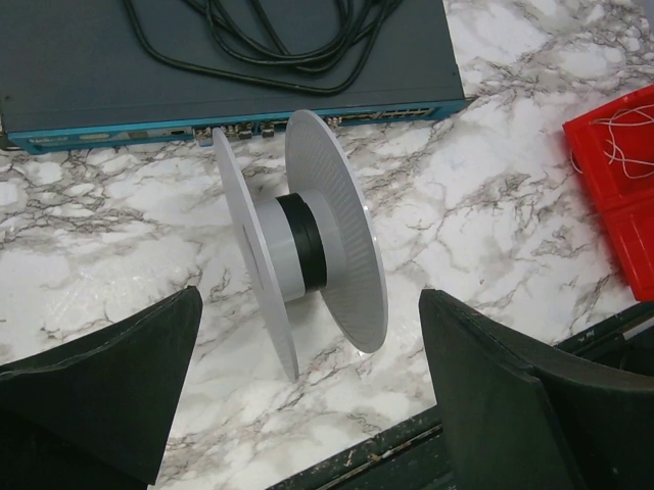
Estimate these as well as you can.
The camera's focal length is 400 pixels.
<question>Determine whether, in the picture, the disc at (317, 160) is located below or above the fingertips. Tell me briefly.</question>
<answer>In the picture, the disc at (317, 160) is above the fingertips.</answer>
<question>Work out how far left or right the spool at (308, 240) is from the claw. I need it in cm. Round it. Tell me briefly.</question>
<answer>Roughly 1 cm to the left for the spool at (308, 240).</answer>
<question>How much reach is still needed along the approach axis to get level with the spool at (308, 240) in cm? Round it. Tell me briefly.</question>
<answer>About 11 cm.</answer>
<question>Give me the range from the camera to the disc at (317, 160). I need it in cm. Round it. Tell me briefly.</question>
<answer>Estimated at 28 cm.</answer>
